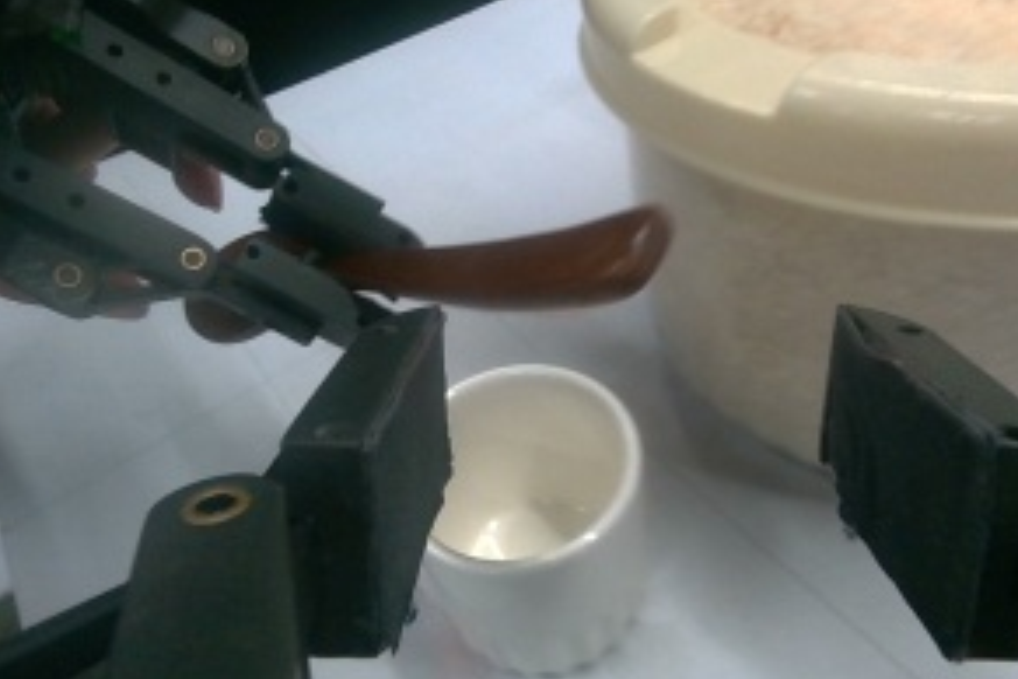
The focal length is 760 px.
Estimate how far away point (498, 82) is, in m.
0.482
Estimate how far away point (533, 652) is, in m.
0.204
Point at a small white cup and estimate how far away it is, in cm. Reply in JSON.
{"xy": [536, 575], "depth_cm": 17.2}
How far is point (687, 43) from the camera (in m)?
0.172
